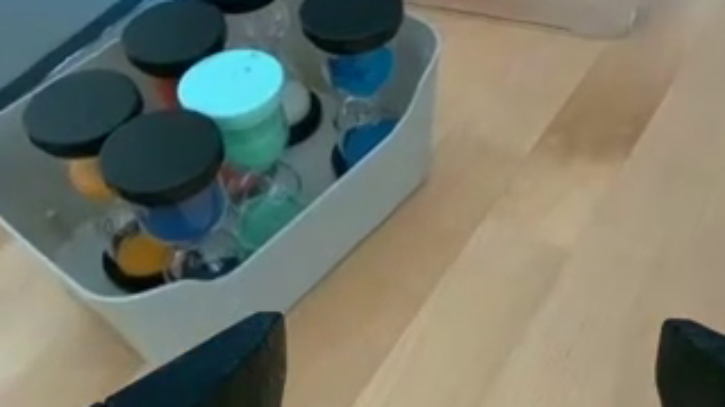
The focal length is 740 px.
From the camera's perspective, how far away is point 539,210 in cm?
37.4

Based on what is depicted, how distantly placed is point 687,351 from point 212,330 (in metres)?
0.239

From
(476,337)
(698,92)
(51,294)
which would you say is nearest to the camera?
(476,337)

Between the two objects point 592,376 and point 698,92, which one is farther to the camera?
point 698,92

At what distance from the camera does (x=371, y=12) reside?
0.328 metres

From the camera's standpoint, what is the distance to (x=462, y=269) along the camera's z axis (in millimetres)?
355

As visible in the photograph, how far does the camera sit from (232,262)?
0.334 m

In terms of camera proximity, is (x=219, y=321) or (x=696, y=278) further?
(x=696, y=278)

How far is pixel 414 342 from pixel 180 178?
0.425ft

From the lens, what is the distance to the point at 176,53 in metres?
0.323

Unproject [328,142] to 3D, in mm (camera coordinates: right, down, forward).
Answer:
(-19, -34, 419)

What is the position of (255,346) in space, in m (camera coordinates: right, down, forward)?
(-0.013, 0.018, 0.093)

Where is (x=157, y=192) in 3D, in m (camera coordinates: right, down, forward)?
(-0.074, -0.004, 0.271)

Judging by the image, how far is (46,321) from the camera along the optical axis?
1.189ft

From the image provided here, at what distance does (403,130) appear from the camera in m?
0.343

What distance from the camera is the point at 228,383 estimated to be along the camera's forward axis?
8.3 centimetres

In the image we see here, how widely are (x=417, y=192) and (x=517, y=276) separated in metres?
0.074

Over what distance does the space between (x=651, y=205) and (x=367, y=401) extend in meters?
0.175

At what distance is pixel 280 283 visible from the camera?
32.7 centimetres

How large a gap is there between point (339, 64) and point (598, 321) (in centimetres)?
16.5

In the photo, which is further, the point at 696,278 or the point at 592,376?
the point at 696,278

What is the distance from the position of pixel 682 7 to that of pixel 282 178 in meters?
0.297

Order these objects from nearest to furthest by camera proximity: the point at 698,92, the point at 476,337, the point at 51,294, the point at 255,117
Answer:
the point at 255,117
the point at 476,337
the point at 51,294
the point at 698,92
